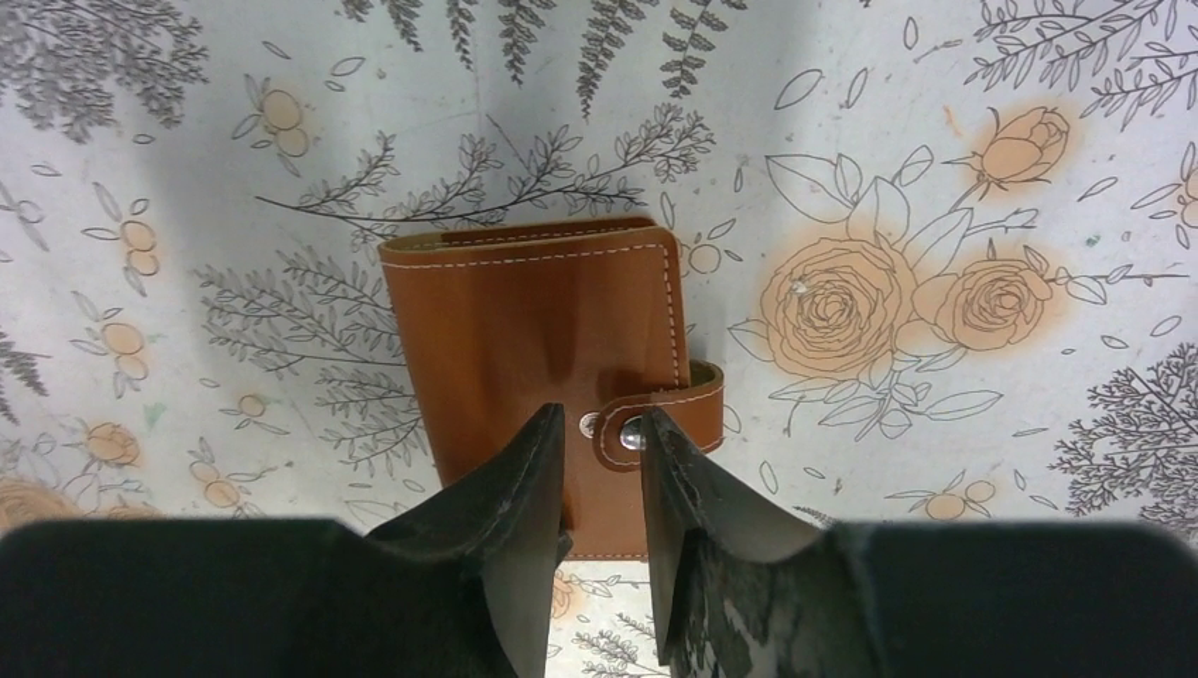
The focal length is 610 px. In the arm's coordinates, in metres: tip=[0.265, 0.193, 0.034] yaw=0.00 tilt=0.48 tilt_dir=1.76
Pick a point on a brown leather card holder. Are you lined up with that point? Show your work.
Brown leather card holder: at (538, 307)
Spot straight below the gripper: (603, 412)
Offset right in the picture: about -0.016 m
Offset up in the picture: about 0.027 m
Picture right, in the arm's axes = (cos(yaw), sin(yaw)) = (cos(0.00), sin(0.00)) = (1.000, 0.000)
Picture up, in the arm's axes = (-sin(yaw), cos(yaw)) = (0.000, 1.000)
Move = offset right * picture right + offset up * picture up = -0.016 * (1.000, 0.000) + 0.027 * (0.000, 1.000) = (-0.016, 0.027) m
New position = tip + move = (0.265, 0.193) + (-0.016, 0.027) = (0.249, 0.220) m
Distance to move = sqrt((-0.016)^2 + 0.027^2) = 0.031 m
Lined up (within 0.02 m)? 0.031 >= 0.02, so no
